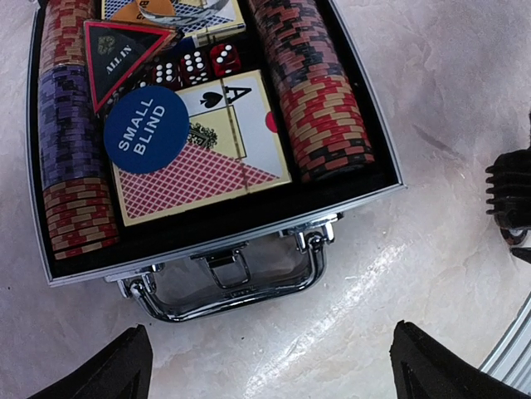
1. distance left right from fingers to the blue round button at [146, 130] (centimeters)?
My estimate is 6.3cm left.
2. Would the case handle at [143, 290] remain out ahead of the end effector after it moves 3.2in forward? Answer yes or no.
no
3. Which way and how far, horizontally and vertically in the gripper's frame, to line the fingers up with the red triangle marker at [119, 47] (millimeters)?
The gripper should go 82mm left and 104mm up.
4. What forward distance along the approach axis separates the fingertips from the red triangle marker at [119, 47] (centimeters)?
The red triangle marker at [119, 47] is 9.4cm ahead.
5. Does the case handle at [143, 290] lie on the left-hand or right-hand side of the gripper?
Left for the case handle at [143, 290].
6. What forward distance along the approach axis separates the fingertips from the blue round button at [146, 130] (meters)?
0.079m.
